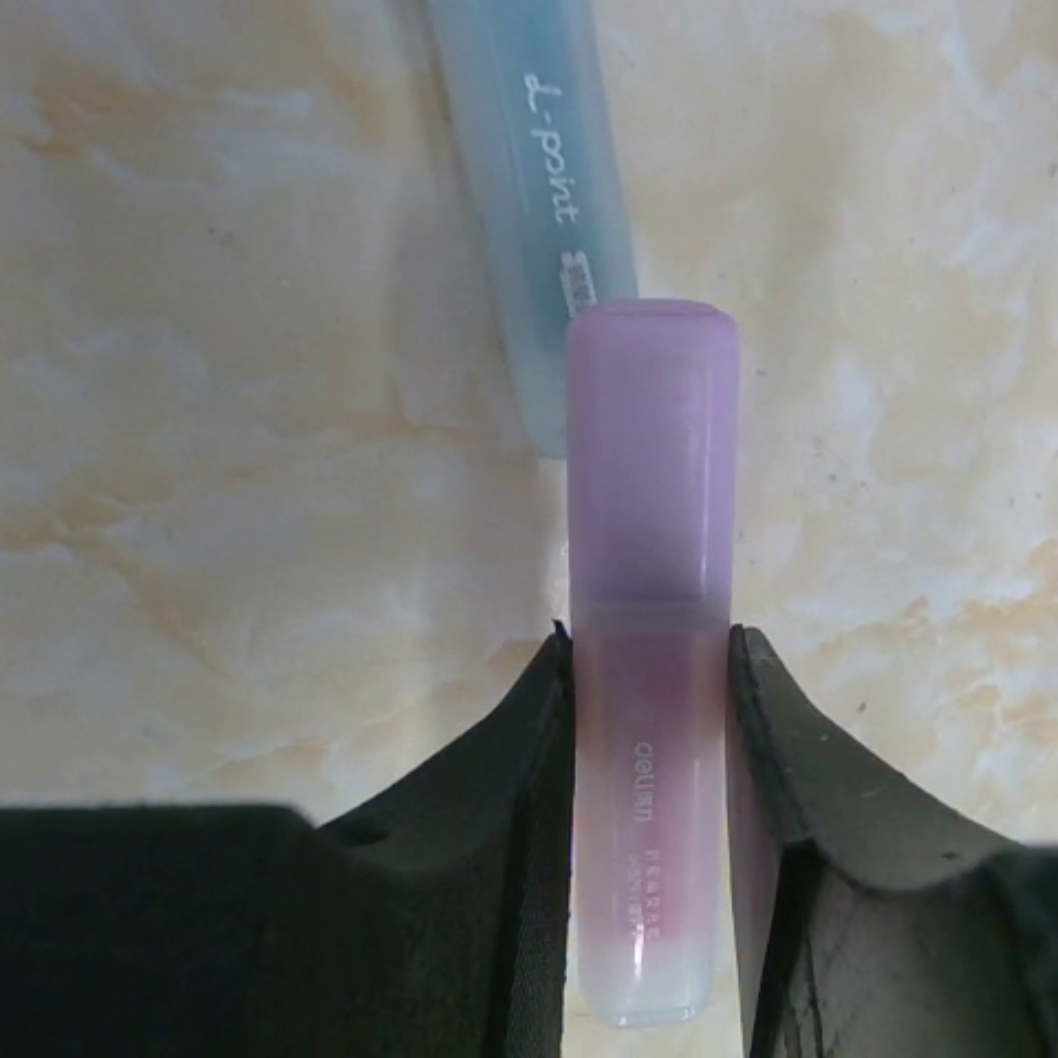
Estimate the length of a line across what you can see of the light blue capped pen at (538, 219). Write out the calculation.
Actual size ≈ 2.3 cm
Edges: (482, 232), (627, 201)
Apparent size = √((627 − 482)² + (232 − 201)²) = 148 px
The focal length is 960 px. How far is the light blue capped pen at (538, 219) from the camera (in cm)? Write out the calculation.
Distance = focal length × actual size / apparent size = 960 × 2.3 / 148 = 14.9 cm
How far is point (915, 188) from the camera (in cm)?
18.7
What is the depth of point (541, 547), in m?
0.176
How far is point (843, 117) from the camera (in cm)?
17.6
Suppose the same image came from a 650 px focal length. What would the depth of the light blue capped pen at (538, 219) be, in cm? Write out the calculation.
Distance = focal length × actual size / apparent size = 650 × 2.3 / 148 = 10.1 cm
